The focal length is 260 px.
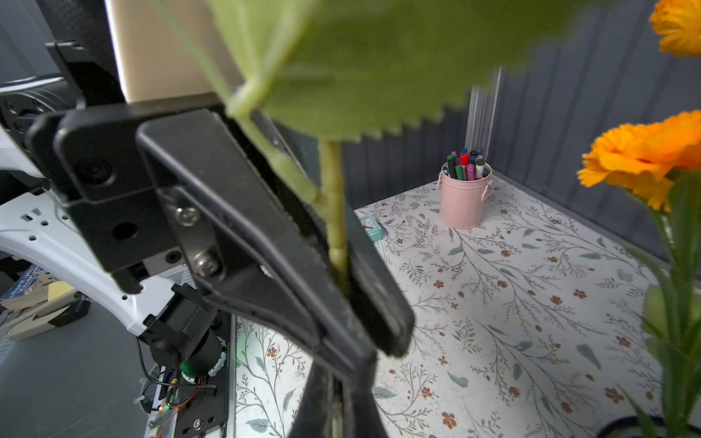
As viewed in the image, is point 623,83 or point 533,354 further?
point 623,83

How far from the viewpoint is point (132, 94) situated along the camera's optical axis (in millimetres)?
81

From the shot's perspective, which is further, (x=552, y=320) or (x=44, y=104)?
(x=552, y=320)

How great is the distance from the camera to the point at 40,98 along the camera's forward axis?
0.143 meters

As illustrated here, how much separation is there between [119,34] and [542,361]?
50.8 cm

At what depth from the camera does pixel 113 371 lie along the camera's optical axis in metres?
0.440

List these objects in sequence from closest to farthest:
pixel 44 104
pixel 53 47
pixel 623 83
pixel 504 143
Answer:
pixel 53 47, pixel 44 104, pixel 623 83, pixel 504 143

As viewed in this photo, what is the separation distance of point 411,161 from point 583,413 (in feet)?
1.881

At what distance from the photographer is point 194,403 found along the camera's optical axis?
1.248ft

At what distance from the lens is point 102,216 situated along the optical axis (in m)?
0.078

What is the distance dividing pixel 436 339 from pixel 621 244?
1.314 feet

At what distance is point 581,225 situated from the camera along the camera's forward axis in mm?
549

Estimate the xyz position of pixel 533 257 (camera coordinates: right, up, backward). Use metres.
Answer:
(0.346, -0.069, -0.507)

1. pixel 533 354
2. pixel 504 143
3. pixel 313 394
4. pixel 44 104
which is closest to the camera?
pixel 313 394

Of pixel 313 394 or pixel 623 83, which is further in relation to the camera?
pixel 623 83

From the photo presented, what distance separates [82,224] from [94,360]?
23.47 inches

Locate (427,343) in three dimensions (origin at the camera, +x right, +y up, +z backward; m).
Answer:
(0.119, -0.181, -0.412)

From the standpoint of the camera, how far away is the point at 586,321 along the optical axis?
40.7 centimetres

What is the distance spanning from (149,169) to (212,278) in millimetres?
40

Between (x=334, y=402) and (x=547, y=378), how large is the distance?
42.1cm

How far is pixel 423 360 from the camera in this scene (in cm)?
39.3

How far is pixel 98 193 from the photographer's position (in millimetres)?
74

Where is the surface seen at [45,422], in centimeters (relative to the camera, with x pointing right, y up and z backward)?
(-47.6, -29.7, -39.1)
